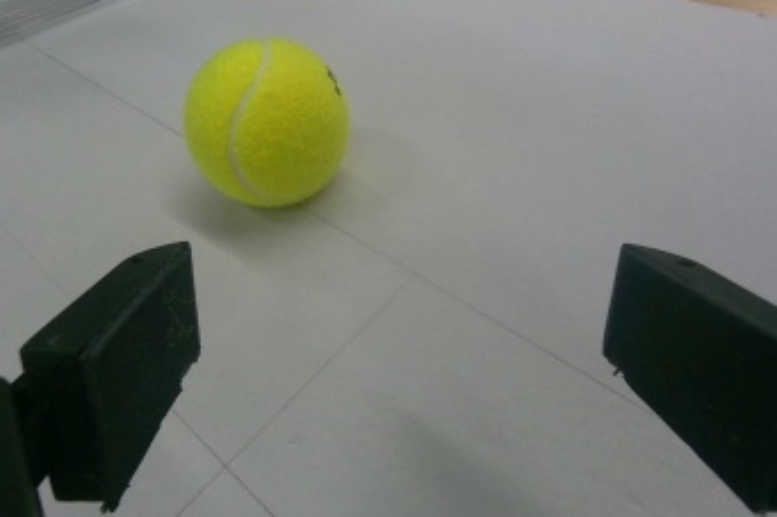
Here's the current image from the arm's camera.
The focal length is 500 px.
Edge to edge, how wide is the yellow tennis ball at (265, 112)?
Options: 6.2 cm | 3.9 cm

6.2 cm

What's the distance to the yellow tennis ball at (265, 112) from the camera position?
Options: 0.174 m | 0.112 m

0.174 m

